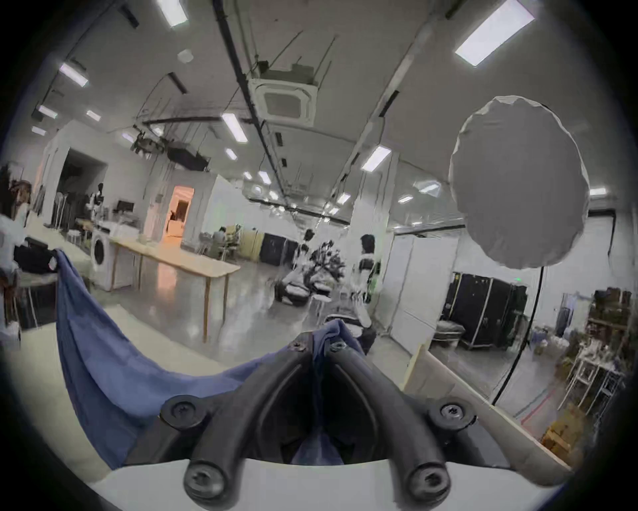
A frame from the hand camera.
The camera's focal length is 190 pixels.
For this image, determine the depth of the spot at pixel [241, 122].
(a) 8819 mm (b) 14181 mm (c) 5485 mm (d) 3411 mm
d

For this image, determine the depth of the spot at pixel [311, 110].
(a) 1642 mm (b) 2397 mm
b

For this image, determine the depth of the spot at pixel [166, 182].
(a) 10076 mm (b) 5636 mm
b

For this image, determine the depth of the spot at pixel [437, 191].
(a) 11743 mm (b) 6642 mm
b

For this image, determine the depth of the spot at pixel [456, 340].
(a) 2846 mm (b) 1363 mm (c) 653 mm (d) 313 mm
a

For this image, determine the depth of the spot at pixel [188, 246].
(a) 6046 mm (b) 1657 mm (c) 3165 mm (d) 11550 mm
a

